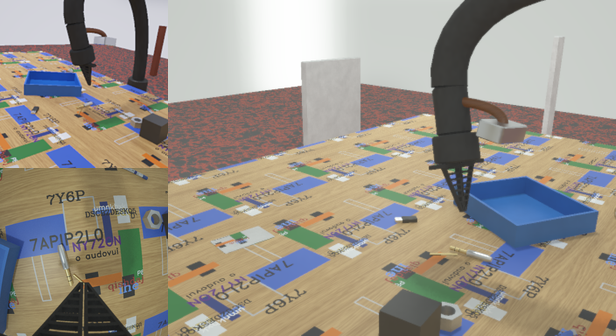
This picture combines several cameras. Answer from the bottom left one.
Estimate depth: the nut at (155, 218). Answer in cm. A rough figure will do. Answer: 19 centimetres
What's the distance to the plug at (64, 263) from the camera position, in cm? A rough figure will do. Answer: 18 centimetres
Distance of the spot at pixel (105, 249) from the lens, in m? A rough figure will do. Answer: 0.20 metres
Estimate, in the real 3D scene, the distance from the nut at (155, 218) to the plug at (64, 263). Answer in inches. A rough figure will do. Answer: 7 inches
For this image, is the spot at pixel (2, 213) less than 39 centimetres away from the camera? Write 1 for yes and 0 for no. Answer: 1
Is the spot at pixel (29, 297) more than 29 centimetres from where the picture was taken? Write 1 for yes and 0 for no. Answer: 0
